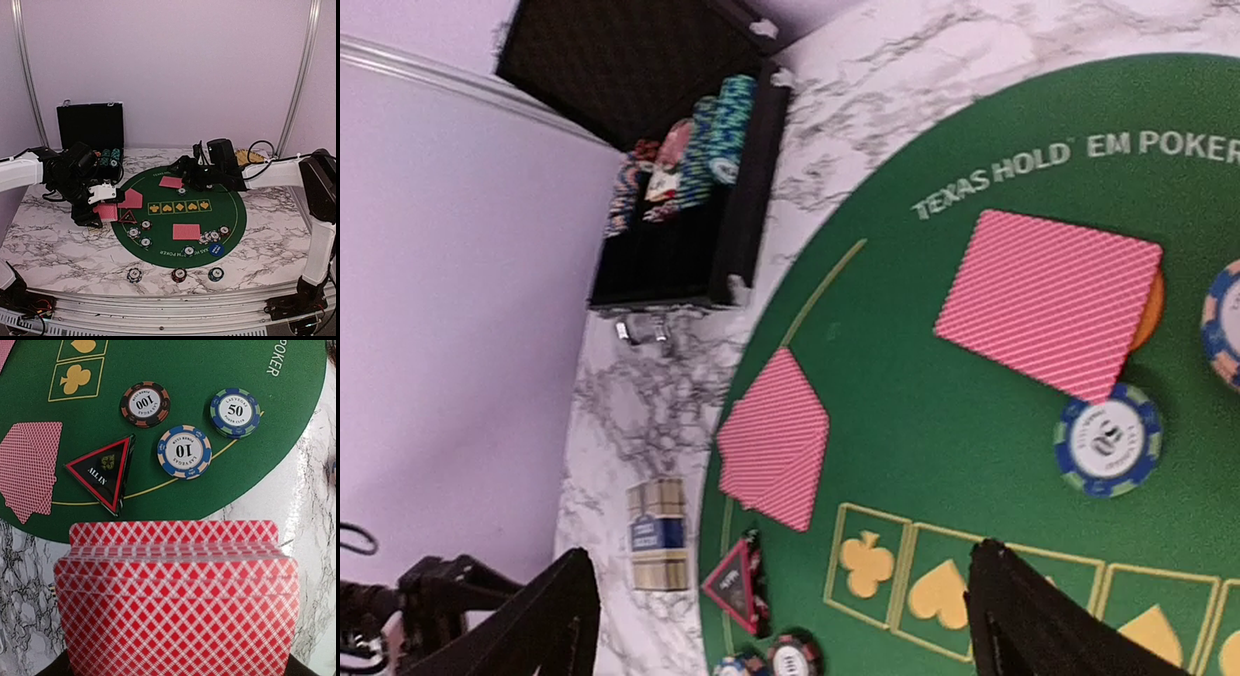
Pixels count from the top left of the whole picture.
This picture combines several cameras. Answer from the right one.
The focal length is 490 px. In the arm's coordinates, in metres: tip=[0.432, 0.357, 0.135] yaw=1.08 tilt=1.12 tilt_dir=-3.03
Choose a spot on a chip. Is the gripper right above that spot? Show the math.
Chip: at (1108, 440)
Where the gripper would land: (1009, 535)
Gap right in the picture ≈ 0.045 m
Gap up in the picture ≈ 0.030 m
Picture right, in the arm's axes = (cos(yaw), sin(yaw)) = (cos(1.08), sin(1.08)) = (0.471, 0.882)
Picture up, in the arm's axes = (-sin(yaw), cos(yaw)) = (-0.882, 0.471)
Move = gap right × picture right + gap up × picture up = 0.045 × (0.471, 0.882) + 0.030 × (-0.882, 0.471) = (-0.005, 0.054) m
Target = tip + move = (0.432, 0.357) + (-0.005, 0.054) = (0.427, 0.411) m
Length of the move = √((-0.005)² + 0.054²) = 0.054 m
Lined up (within 0.02 m)? 0.054 ≥ 0.02, so no
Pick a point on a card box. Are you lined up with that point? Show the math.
Card box: at (658, 535)
Where the gripper would land: (1009, 535)
Gap right in the picture ≈ -0.256 m
Gap up in the picture ≈ -0.001 m
Picture right, in the arm's axes = (cos(yaw), sin(yaw)) = (cos(1.08), sin(1.08)) = (0.471, 0.882)
Picture up, in the arm's axes = (-sin(yaw), cos(yaw)) = (-0.882, 0.471)
Move = gap right × picture right + gap up × picture up = -0.256 × (0.471, 0.882) + (-0.001) × (-0.882, 0.471) = (-0.120, -0.226) m
Target = tip + move = (0.432, 0.357) + (-0.120, -0.226) = (0.312, 0.131) m
Length of the move = √((-0.120)² + (-0.226)²) = 0.256 m
Lined up (within 0.02 m)? 0.256 ≥ 0.02, so no
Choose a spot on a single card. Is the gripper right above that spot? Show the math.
Single card: at (1051, 298)
Where the gripper would land: (1009, 535)
Gap right in the picture ≈ 0.033 m
Gap up in the picture ≈ 0.089 m
Picture right, in the arm's axes = (cos(yaw), sin(yaw)) = (cos(1.08), sin(1.08)) = (0.471, 0.882)
Picture up, in the arm's axes = (-sin(yaw), cos(yaw)) = (-0.882, 0.471)
Move = gap right × picture right + gap up × picture up = 0.033 × (0.471, 0.882) + 0.089 × (-0.882, 0.471) = (-0.063, 0.071) m
Target = tip + move = (0.432, 0.357) + (-0.063, 0.071) = (0.369, 0.428) m
Length of the move = √((-0.063)² + 0.071²) = 0.095 m
Lined up (within 0.02 m)? 0.095 ≥ 0.02, so no
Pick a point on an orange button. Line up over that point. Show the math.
Orange button: at (1149, 312)
Where the gripper would land: (1009, 535)
Gap right in the picture ≈ 0.071 m
Gap up in the picture ≈ 0.071 m
Picture right, in the arm's axes = (cos(yaw), sin(yaw)) = (cos(1.08), sin(1.08)) = (0.471, 0.882)
Picture up, in the arm's axes = (-sin(yaw), cos(yaw)) = (-0.882, 0.471)
Move = gap right × picture right + gap up × picture up = 0.071 × (0.471, 0.882) + 0.071 × (-0.882, 0.471) = (-0.029, 0.096) m
Target = tip + move = (0.432, 0.357) + (-0.029, 0.096) = (0.403, 0.453) m
Length of the move = √((-0.029)² + 0.096²) = 0.100 m
Already lined up (within 0.02 m)? 0.100 ≥ 0.02, so no
